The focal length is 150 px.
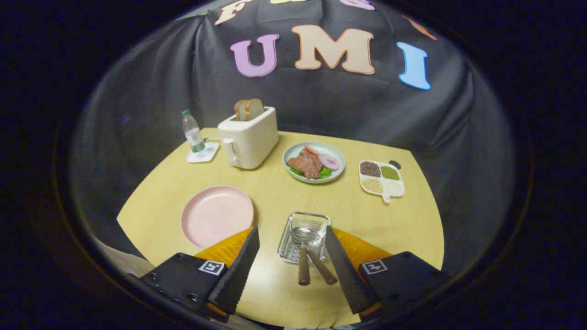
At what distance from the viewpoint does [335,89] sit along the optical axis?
1.859 feet

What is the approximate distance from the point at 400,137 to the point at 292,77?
62.3 centimetres

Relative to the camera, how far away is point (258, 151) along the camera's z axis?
1.563ft

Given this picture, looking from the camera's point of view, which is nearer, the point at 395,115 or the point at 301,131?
the point at 395,115

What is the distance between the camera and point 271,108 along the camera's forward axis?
1.727ft

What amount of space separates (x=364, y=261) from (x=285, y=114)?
2.567ft

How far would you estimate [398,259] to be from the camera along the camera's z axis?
0.060 m

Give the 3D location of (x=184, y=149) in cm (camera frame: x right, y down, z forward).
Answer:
(-57.9, -12.9, 60.8)

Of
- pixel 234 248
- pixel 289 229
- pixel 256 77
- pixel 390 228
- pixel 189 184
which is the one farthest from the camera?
pixel 256 77

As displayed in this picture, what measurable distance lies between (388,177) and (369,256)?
1.423 feet

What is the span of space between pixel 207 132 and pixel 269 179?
1.952 feet

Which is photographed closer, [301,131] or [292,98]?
[292,98]

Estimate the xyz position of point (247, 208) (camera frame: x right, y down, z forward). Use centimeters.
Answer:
(-12.8, 11.2, 36.2)

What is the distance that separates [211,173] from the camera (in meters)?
0.481

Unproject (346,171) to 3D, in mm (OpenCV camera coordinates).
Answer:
(169, 1, 490)

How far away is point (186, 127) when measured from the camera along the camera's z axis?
436 millimetres

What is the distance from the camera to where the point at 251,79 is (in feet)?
2.026

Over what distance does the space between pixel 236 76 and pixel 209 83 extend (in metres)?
0.222

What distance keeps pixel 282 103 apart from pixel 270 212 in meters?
0.607

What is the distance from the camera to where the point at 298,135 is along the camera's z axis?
0.686 metres

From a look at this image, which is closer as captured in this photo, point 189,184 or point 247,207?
point 247,207

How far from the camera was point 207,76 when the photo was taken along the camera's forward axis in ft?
2.036

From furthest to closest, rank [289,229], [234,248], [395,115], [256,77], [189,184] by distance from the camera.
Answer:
1. [256,77]
2. [395,115]
3. [189,184]
4. [289,229]
5. [234,248]
